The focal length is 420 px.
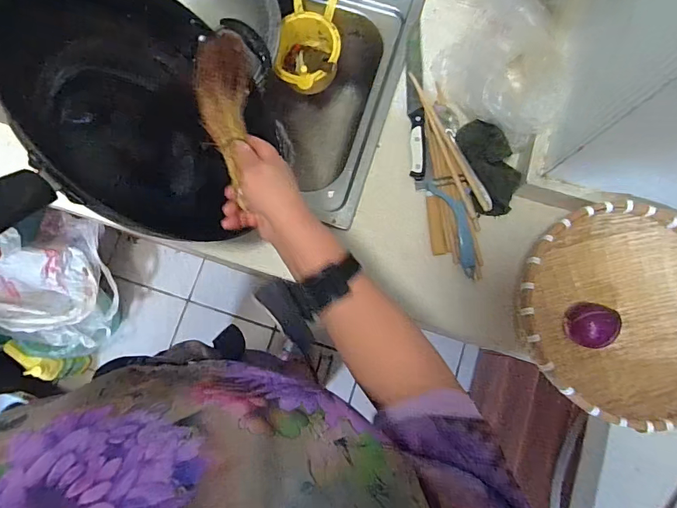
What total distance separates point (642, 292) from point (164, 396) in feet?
2.039

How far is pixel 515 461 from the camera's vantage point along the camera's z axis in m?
0.860

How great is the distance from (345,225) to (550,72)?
37.7 cm

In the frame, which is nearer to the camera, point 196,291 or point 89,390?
point 89,390

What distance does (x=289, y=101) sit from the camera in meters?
0.850

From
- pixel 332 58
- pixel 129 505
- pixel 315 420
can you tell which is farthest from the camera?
pixel 332 58

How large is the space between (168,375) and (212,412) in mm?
97

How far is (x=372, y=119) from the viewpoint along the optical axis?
0.637 m

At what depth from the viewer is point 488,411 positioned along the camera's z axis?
103.5 cm

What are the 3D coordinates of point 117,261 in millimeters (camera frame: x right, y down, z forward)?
(-738, 25, 1376)

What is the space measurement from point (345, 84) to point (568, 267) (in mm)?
536

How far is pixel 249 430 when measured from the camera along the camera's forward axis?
256 millimetres

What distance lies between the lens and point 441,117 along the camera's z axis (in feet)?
2.106

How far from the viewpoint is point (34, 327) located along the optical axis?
3.380 feet

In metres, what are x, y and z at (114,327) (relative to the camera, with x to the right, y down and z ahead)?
(-0.741, 0.241, 1.366)

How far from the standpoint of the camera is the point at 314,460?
251 mm

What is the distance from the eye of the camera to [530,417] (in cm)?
84.2

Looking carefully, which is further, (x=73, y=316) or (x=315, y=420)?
(x=73, y=316)

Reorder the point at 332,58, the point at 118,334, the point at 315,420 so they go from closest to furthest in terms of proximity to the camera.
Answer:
the point at 315,420 < the point at 332,58 < the point at 118,334

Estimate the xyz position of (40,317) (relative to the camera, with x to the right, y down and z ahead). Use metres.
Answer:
(-0.754, 0.160, 1.041)

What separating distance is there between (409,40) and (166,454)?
0.650 meters

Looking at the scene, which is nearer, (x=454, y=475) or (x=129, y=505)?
(x=129, y=505)

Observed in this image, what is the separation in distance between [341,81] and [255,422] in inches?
28.83
